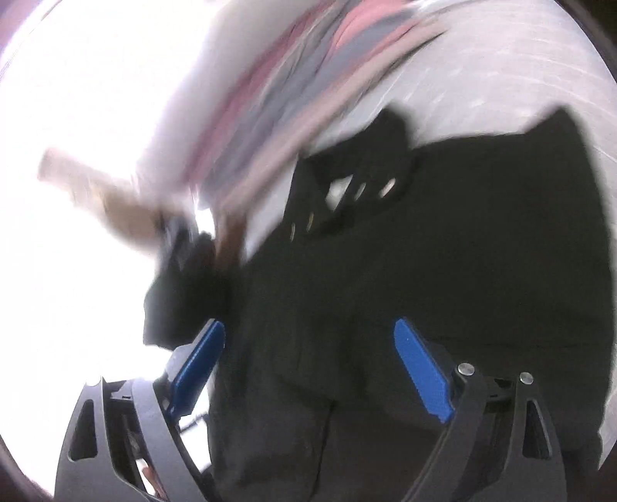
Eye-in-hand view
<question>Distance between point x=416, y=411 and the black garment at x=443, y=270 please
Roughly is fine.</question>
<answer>~15 cm</answer>
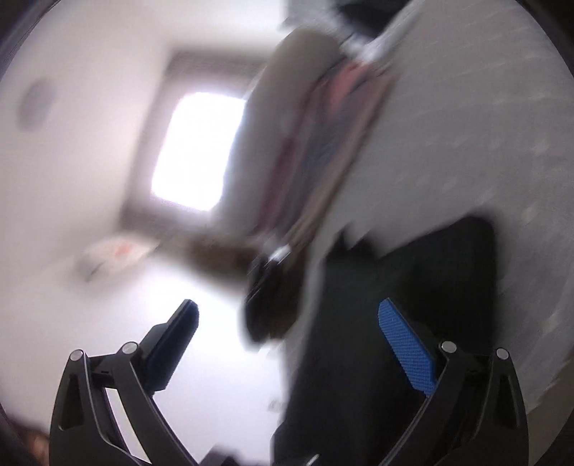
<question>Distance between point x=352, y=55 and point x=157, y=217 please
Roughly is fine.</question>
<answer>~318 cm</answer>
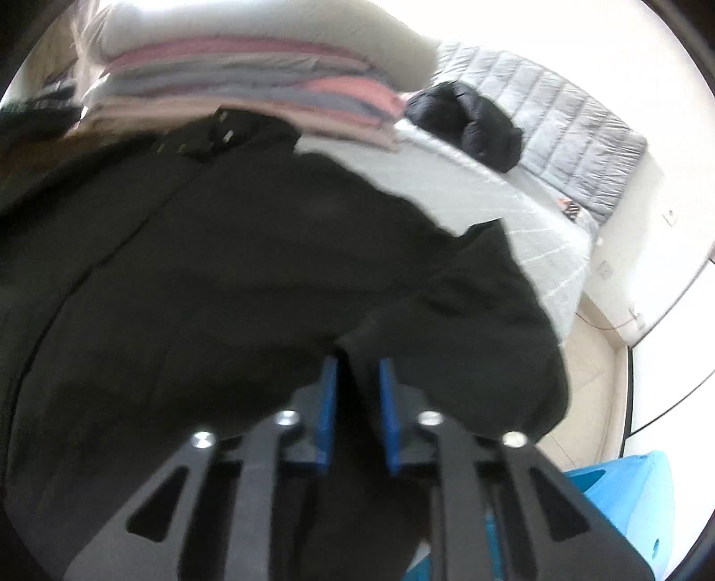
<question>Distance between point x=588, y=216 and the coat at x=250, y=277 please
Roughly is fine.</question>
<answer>~151 cm</answer>
